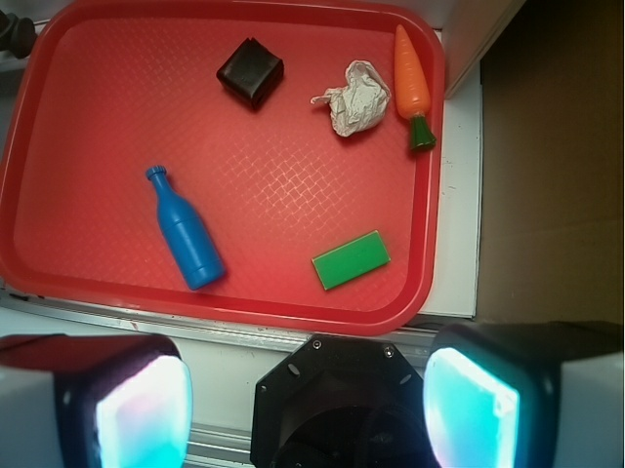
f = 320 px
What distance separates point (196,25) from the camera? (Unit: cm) 31.2
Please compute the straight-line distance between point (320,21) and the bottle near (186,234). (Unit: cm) 24.4
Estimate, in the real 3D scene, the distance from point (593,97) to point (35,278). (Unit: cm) 45.3
